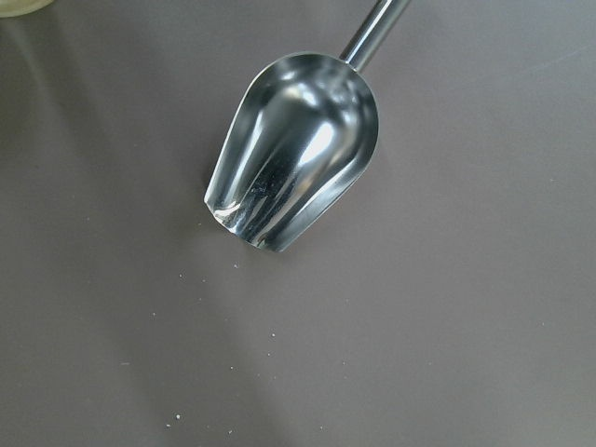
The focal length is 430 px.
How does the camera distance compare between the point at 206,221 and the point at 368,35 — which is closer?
the point at 368,35

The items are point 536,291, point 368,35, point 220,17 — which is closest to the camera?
point 368,35

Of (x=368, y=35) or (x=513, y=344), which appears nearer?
(x=368, y=35)

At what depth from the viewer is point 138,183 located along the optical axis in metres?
0.332

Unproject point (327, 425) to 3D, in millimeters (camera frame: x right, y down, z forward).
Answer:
(23, 165, 350)

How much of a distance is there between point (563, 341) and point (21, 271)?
1.429 feet

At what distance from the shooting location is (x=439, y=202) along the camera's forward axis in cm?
33.7

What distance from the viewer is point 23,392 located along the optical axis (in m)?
0.344

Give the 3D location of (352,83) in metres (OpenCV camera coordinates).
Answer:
(0.036, -0.093, 0.287)

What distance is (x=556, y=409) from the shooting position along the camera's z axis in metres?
0.353

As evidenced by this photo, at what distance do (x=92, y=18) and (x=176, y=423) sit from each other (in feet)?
1.055

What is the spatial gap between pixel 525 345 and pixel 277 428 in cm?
21.2

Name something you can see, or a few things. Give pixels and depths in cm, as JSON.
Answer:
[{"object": "metal scoop", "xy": [293, 148], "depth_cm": 30.6}]

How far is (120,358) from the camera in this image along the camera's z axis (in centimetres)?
34.3

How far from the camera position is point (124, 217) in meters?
0.334

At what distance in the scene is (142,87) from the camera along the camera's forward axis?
1.070 ft

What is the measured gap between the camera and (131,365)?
344 mm

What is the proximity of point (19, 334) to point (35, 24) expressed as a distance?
24.0cm
